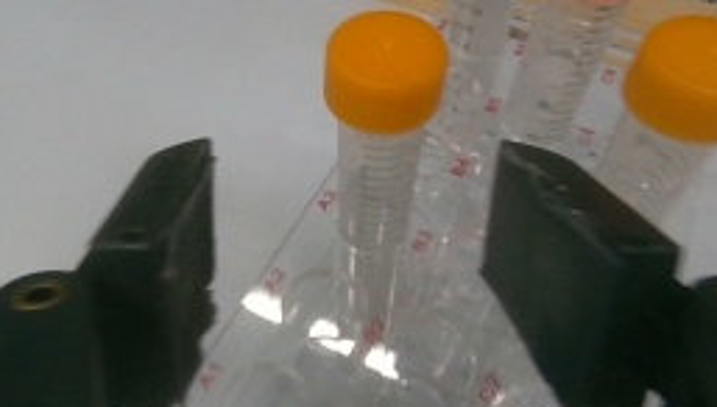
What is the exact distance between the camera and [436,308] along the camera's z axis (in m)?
0.131

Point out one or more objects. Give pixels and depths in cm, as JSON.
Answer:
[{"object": "orange-capped tube", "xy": [378, 168], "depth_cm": 11.4}]

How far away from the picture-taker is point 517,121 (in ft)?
0.512

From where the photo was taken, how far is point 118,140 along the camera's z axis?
244 millimetres

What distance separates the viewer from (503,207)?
9.8 centimetres

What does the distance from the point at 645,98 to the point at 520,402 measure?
6.0cm

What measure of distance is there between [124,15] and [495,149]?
0.221 metres

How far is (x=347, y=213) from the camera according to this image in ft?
0.429

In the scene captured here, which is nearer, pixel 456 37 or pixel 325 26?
pixel 456 37

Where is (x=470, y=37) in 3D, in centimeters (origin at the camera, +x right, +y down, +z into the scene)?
(3.1, -4.6, 17.0)

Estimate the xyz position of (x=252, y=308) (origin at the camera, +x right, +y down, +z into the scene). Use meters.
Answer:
(-0.023, 0.022, 0.129)

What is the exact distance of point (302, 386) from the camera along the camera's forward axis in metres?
0.121

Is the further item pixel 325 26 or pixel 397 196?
pixel 325 26

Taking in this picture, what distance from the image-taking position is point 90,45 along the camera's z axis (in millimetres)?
279

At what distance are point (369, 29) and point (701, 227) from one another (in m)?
0.179

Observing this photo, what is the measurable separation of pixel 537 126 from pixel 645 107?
49 mm

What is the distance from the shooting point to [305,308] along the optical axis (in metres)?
0.130

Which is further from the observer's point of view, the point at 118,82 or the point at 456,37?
the point at 118,82
